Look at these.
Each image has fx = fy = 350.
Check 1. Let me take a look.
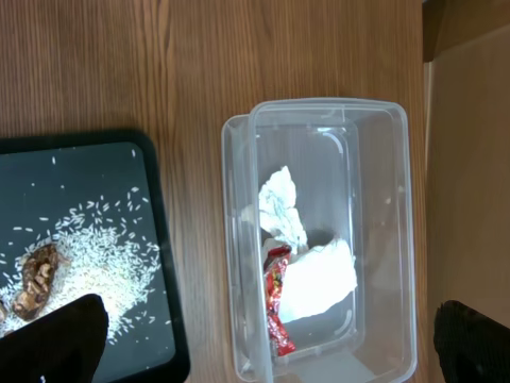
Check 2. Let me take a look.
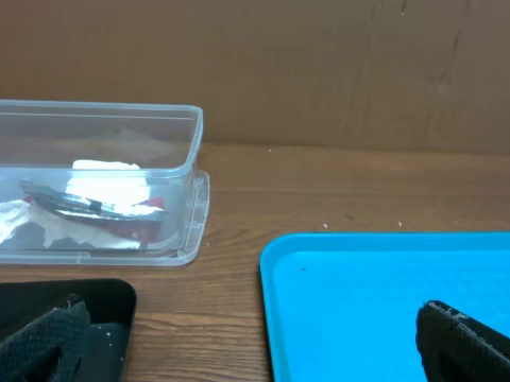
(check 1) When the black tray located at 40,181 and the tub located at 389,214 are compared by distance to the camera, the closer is the black tray.
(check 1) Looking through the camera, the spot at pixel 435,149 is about 56.1 cm away.
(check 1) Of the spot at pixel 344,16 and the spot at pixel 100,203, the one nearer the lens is the spot at pixel 100,203.
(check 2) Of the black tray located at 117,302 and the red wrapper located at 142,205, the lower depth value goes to the black tray.
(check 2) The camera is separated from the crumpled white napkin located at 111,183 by 29.5 cm.
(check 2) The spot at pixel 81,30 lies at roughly 54.1 cm from the camera.
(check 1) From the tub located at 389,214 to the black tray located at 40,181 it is 37.9 cm.
